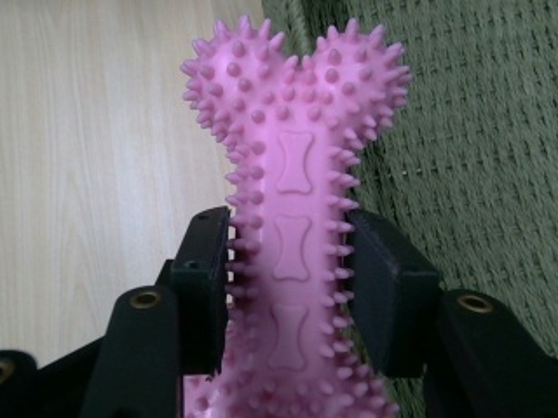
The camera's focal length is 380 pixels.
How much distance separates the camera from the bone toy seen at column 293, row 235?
8 cm
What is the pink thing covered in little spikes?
A bone-shaped chew toy
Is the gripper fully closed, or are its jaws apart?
Its jaws are apart
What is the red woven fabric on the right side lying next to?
The fabric is green, not red; it's next to a pale wood-grain surface
